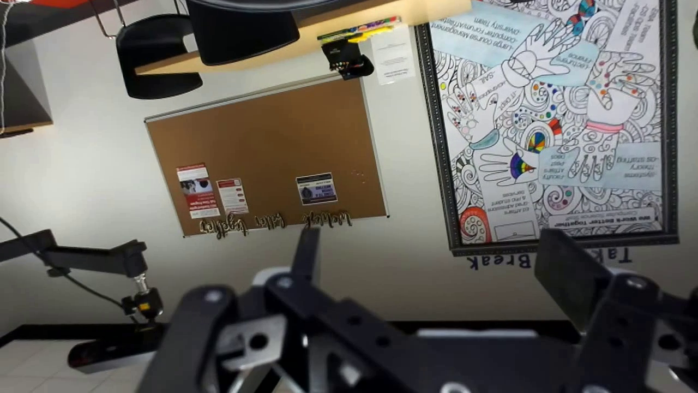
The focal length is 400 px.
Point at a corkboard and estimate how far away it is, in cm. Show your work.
Location: (268, 147)
Edges: (252, 98), (275, 212)
Span in pixels = √((275 − 252)² + (212 − 98)²) = 116 px
Actual span ≈ 90.2 cm
Distance from the camera = focal length × actual span ÷ span in pixels = 400 × 90.2 ÷ 116 = 311.0 cm
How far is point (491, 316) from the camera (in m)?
2.958
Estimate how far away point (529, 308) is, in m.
2.850
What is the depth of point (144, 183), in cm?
355.6
